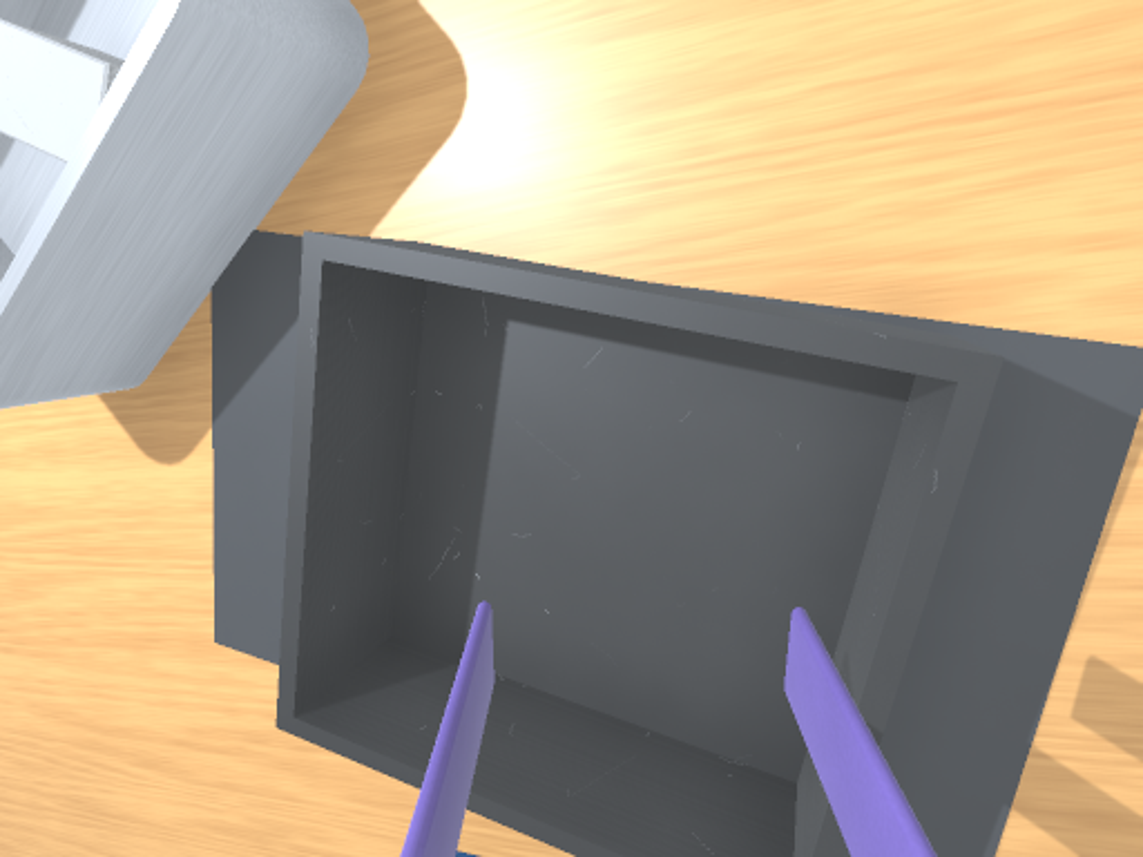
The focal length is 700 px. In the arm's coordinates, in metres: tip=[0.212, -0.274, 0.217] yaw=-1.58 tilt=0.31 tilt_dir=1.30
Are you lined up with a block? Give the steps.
Block: at (50, 88)
Where the gripper would land: (715, 492)
Error right in the image ~ -0.257 m
Error up in the image ~ 0.151 m
Image right, in the arm's axes = (cos(yaw), sin(yaw)) = (cos(-1.58), sin(-1.58)) = (-0.009, -1.000)
Image up, in the arm's axes = (-sin(yaw), cos(yaw)) = (1.000, -0.009)
Move = error right * image right + error up * image up = -0.257 * (-0.009, -1.000) + 0.151 * (1.000, -0.009) = (0.153, 0.256) m
New position = tip + move = (0.212, -0.274) + (0.153, 0.256) = (0.365, -0.018) m
Distance to move = sqrt(0.153**2 + 0.256**2) = 0.298 m
Lined up (within 0.02 m)? 0.298 >= 0.02, so no
